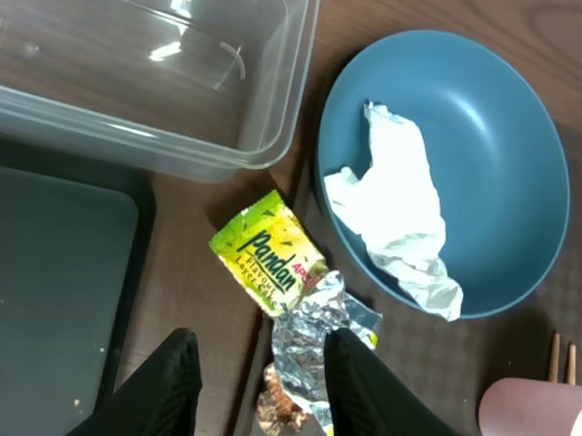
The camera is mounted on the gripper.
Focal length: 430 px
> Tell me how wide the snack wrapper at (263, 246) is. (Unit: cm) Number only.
5.4
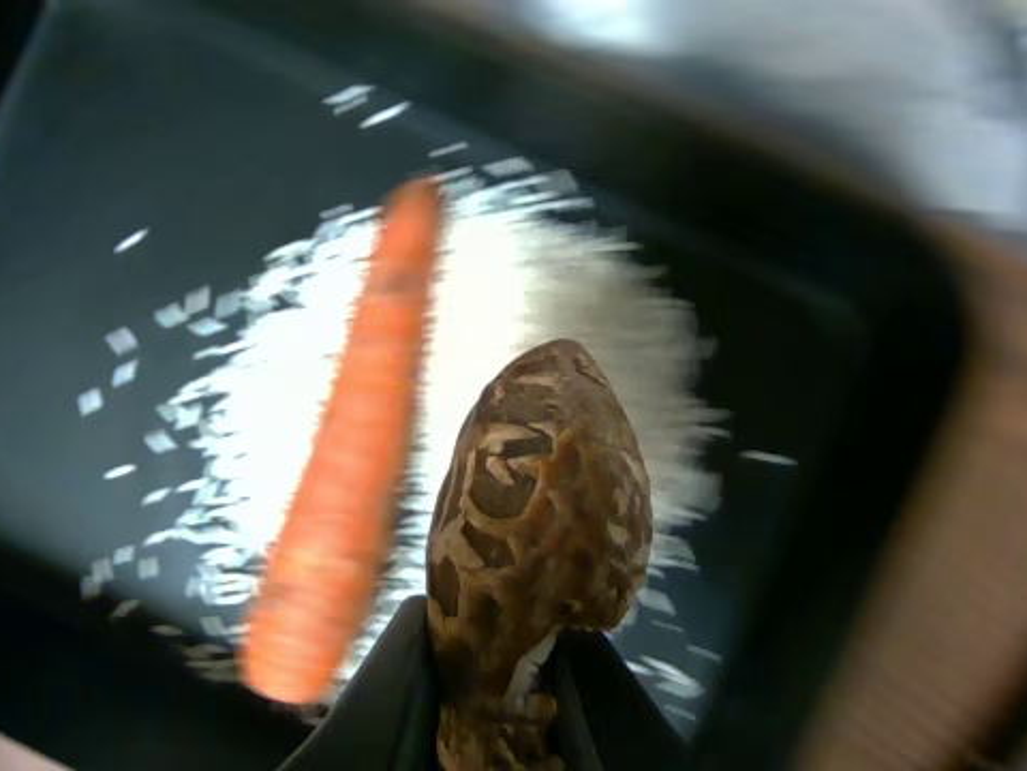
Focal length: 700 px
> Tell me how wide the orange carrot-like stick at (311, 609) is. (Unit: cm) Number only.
2.2
